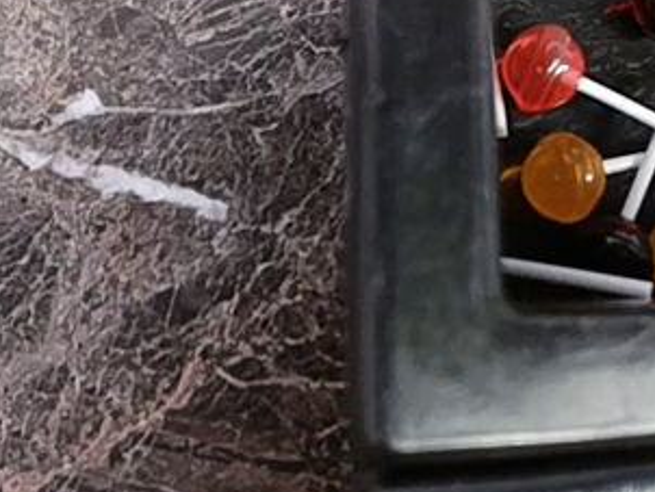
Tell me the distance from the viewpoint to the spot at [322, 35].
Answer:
17.0 cm, roughly.
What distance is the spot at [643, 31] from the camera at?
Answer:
Maybe 13.1 cm.
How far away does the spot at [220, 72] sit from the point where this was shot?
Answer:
It's about 16.6 cm away.
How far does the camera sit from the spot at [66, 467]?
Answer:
Maybe 15.1 cm.
